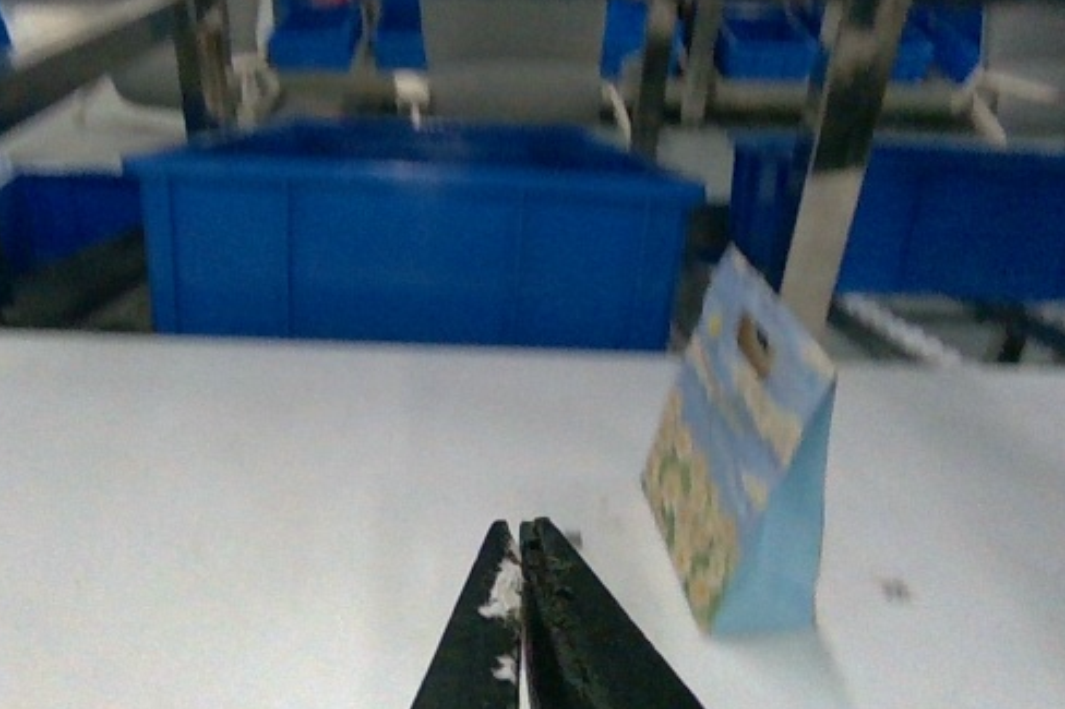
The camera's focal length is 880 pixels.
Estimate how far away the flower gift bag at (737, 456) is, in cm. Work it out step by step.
True size ≈ 17.9 cm
Edge pixels: (722, 634), (753, 271)
Apparent size = √((753 − 722)² + (634 − 271)²) = 364 px
Distance = focal length × true size / apparent size = 880 × 17.9 / 364 = 43.3 cm
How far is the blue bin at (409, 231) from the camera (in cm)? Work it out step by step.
True size ≈ 44.1 cm
Edge pixels: (145, 222), (684, 241)
Apparent size = √((684 − 145)² + (241 − 222)²) = 539 px
Distance = focal length × true size / apparent size = 880 × 44.1 / 539 = 72.0 cm
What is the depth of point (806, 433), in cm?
36.8
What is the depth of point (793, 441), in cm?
37.2
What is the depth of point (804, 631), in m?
0.436
